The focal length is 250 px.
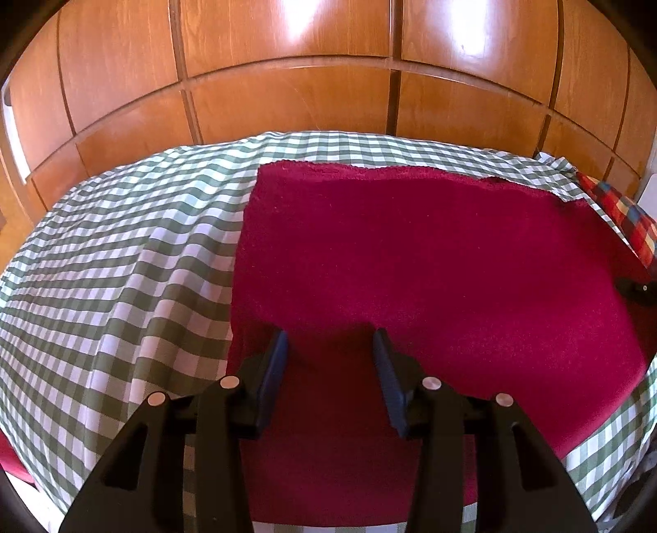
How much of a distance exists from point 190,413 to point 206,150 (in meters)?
0.45

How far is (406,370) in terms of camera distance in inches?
3.41

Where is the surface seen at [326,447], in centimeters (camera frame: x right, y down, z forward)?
(-0.1, 7.7, 9.5)

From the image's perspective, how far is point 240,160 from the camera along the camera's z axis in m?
0.33

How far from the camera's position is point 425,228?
168mm

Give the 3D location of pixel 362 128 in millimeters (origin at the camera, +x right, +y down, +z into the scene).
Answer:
(69, -301, 450)

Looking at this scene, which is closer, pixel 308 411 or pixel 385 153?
pixel 308 411

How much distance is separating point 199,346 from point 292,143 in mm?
320

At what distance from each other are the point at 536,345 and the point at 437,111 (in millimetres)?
482

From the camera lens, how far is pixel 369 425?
3.99 inches

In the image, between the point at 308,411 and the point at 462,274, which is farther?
the point at 462,274

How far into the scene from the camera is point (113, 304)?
0.18 meters

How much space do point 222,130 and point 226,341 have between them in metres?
0.47

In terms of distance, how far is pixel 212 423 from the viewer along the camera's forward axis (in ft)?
0.19

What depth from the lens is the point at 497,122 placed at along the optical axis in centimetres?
39.3

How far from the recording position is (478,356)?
11.7cm

